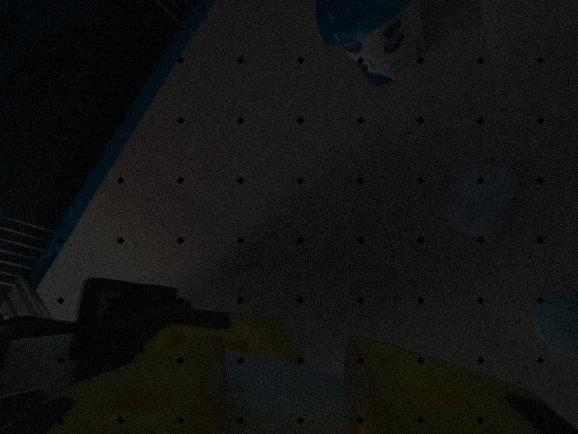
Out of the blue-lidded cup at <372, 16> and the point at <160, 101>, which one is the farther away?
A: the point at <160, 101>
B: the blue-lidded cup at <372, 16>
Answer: A
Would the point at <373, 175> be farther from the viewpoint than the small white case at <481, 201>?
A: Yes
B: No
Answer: A
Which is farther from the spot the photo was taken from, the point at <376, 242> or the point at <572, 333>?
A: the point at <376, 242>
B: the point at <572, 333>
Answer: A
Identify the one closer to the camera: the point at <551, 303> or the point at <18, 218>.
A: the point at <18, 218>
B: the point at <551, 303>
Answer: B
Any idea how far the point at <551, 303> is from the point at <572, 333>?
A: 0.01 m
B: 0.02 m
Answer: B
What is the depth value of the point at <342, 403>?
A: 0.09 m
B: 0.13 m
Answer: A
